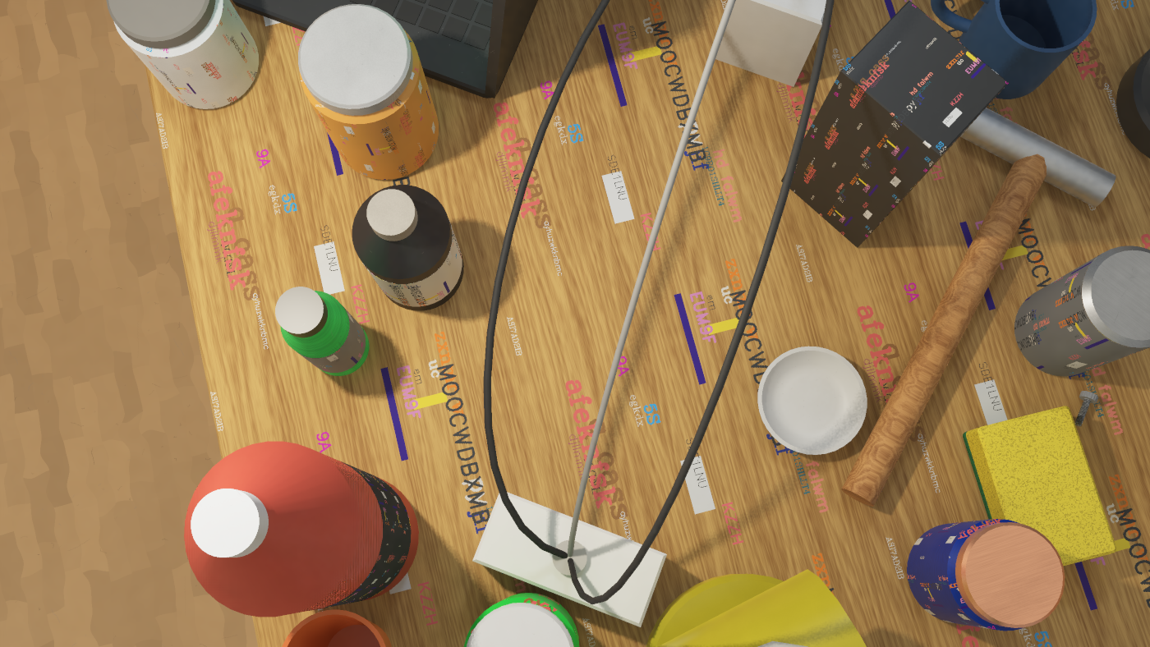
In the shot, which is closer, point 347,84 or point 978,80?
point 978,80

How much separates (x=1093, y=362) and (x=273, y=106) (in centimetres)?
61.7

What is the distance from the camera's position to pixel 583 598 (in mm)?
681

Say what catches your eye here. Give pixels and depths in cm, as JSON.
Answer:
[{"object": "jar", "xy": [986, 574], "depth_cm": 69.3}, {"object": "sponge", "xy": [1041, 481], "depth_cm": 78.4}]

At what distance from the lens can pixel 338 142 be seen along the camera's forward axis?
804 mm

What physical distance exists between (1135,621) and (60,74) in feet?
4.800

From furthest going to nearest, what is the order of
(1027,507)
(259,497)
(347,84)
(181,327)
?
1. (181,327)
2. (1027,507)
3. (347,84)
4. (259,497)

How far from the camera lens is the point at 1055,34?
2.835 ft

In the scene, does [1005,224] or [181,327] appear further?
[181,327]

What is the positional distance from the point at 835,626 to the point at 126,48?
4.388 ft

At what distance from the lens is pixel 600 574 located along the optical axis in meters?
0.757

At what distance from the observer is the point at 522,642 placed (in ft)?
2.198

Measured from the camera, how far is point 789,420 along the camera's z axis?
823 millimetres

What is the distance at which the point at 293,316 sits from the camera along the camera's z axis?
0.714m

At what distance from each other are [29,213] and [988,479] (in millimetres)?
1295

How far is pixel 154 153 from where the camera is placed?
156.7cm

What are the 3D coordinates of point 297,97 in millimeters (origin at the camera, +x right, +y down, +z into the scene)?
(-211, -172, 877)

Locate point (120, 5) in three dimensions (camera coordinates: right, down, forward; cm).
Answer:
(-30.2, -21.2, 76.6)
